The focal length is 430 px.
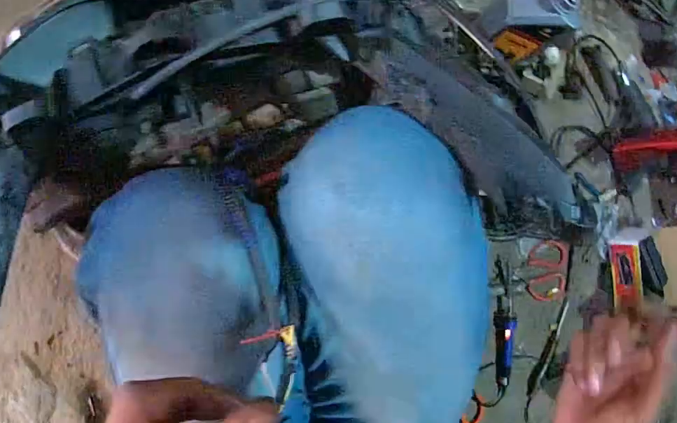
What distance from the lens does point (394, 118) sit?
0.212 m

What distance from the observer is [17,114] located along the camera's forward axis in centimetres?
15.3

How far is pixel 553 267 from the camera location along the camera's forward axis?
2.340 ft

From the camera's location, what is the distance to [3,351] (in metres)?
0.559

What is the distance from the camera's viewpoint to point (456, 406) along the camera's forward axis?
0.900ft

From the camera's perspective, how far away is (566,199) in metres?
0.712
